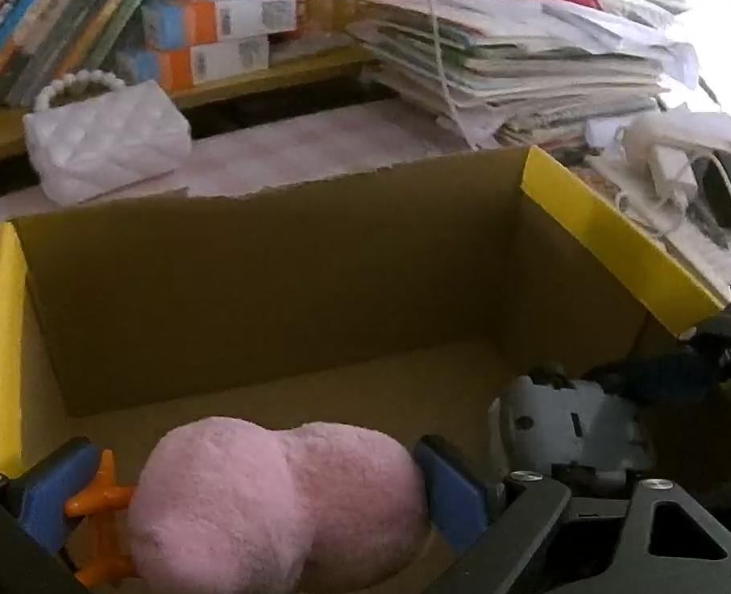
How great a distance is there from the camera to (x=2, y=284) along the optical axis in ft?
0.574

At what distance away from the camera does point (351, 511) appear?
4.81 inches

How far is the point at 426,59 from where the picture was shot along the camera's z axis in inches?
20.33

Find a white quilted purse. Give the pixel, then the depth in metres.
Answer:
[109, 140], 0.421 metres

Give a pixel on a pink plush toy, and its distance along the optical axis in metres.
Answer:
(282,511), 0.114 metres

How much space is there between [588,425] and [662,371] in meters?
0.033

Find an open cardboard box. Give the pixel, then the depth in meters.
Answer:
(258, 277), 0.254 meters

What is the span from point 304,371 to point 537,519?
0.223m

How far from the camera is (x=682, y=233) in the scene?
1.484 ft

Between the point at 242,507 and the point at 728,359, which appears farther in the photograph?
the point at 728,359

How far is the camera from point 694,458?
0.196 meters

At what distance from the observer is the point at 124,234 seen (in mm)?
219

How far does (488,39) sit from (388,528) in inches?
16.98

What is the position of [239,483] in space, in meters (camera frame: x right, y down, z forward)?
(-0.024, 0.036, 0.112)

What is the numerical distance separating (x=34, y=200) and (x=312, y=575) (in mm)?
430

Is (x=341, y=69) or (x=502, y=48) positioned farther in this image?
(x=341, y=69)

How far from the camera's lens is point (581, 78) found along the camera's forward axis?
513mm

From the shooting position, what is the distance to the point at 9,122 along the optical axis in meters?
0.466

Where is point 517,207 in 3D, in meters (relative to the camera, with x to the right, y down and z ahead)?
(0.075, -0.043, 0.286)

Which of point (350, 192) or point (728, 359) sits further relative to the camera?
point (350, 192)
